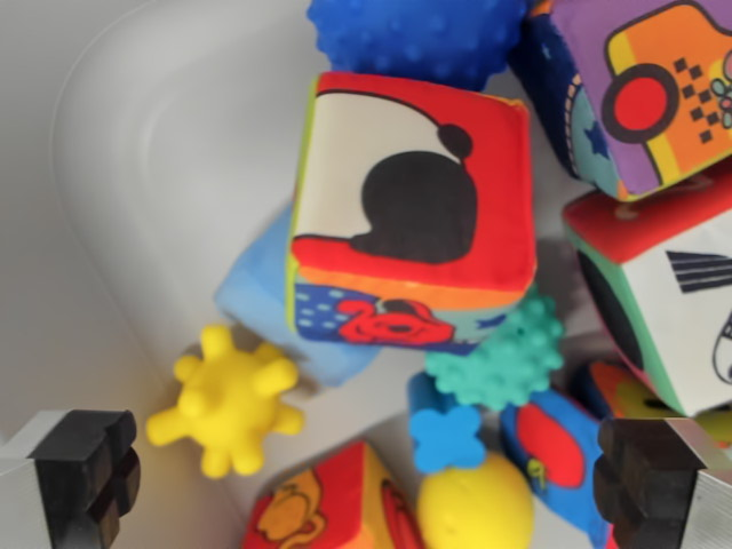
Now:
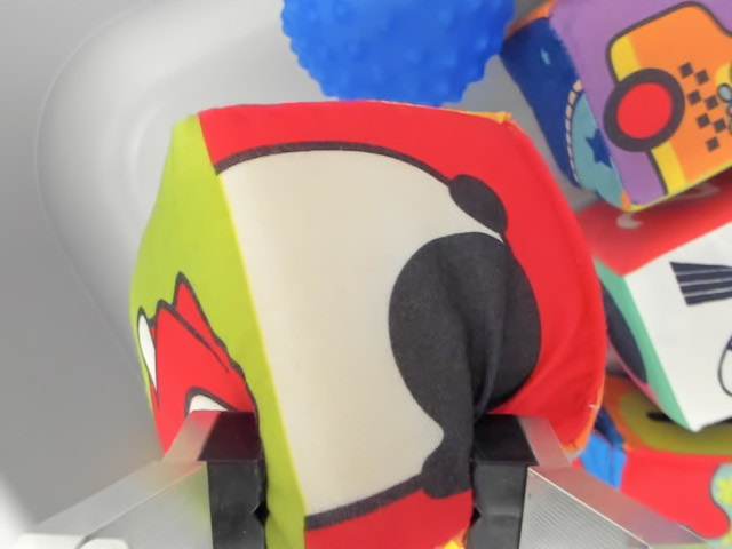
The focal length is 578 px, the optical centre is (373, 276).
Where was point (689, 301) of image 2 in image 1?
[684, 289]
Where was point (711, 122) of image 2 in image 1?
[705, 116]
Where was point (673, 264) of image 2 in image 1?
[668, 253]
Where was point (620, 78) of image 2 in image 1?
[617, 72]
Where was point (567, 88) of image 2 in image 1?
[567, 82]
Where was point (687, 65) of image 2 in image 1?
[682, 61]
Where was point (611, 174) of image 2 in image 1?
[608, 165]
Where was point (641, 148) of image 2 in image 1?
[637, 139]
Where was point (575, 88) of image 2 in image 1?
[575, 82]
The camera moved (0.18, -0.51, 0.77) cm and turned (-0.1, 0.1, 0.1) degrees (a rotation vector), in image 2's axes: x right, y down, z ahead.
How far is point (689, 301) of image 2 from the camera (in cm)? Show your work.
Match in image 1: (684, 289)
Lens distortion: small
Without the rotation = (684, 289) rotated by (0.1, -0.1, -0.1) degrees = (683, 287)
Disparity in y = 287 - 301 = -14 px
Pixels from centre = 287 - 276 = 11 px
Depth = (focal length × move down - pixels from centre × move ahead) / disparity = (578 × (-0.51) - 11 × 0.77) / (-14) = (-294.78 - 8.47) / (-14) = -303.25 / (-14) = 21.7 cm
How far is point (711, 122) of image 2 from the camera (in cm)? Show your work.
Match in image 1: (705, 116)
Lens distortion: small
Without the rotation = (705, 116) rotated by (0.1, -0.1, -0.1) degrees = (704, 114)
Disparity in y = 114 - 122 = -8 px, too small to triangulate
Estimated depth ≈ 19.7 cm
